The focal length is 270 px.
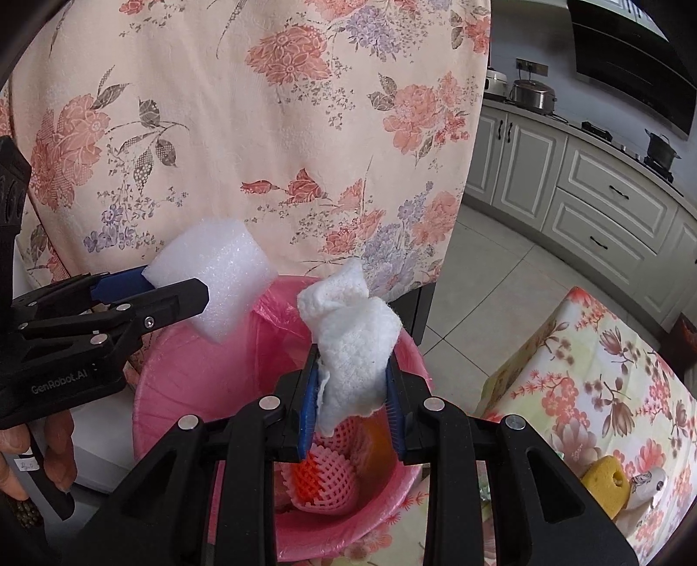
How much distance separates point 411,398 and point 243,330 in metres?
0.23

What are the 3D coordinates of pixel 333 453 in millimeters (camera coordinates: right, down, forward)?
(-17, 171, 240)

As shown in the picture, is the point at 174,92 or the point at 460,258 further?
the point at 460,258

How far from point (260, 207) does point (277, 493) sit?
1.049 feet

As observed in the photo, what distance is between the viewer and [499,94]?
1203mm

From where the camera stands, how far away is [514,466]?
0.154ft

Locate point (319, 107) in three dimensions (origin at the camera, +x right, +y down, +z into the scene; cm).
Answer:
(-3.1, -18.5, 22.9)

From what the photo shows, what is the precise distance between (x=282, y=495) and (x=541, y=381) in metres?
0.30

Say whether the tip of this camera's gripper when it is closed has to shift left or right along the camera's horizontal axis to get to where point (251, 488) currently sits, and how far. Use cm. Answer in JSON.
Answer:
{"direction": "left", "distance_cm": 2.3}

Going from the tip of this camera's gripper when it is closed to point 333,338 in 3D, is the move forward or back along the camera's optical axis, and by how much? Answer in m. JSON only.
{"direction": "back", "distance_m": 0.026}

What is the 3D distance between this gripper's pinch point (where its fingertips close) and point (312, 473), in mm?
159

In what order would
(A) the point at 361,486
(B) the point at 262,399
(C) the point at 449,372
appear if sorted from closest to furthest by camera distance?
(B) the point at 262,399, (A) the point at 361,486, (C) the point at 449,372

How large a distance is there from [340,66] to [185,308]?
0.904ft

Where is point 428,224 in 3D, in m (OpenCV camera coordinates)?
(0.149, -0.121, 0.490)

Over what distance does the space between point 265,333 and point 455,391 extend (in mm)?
768

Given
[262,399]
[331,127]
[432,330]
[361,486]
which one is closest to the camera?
[262,399]

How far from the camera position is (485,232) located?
147.9 cm

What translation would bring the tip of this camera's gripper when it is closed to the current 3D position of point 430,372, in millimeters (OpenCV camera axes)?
(282, 263, 756)

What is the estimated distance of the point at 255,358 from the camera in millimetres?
303

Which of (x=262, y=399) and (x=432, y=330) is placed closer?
(x=262, y=399)

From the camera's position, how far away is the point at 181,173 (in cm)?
20.6

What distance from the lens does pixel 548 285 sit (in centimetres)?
113.6

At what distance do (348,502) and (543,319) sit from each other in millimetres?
1194

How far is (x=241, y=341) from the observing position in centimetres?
27.5

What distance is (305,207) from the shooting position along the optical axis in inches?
12.12

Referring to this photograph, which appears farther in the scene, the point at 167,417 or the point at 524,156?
the point at 524,156

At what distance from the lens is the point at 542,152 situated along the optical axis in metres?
1.05
